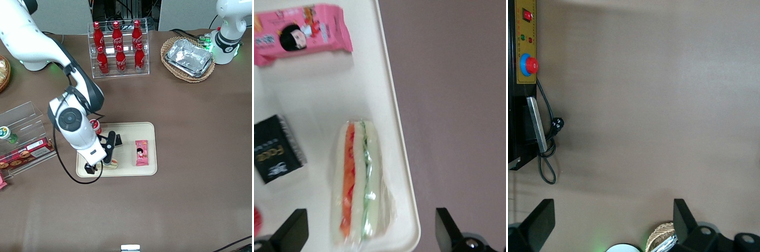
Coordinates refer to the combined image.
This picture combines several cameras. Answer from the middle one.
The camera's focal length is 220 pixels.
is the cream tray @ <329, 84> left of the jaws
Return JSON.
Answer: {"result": true}
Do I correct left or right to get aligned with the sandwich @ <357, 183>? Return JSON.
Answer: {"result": "left"}
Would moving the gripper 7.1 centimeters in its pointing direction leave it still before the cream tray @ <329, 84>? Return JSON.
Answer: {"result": true}
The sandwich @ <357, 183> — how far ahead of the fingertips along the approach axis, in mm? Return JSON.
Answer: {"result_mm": 86}
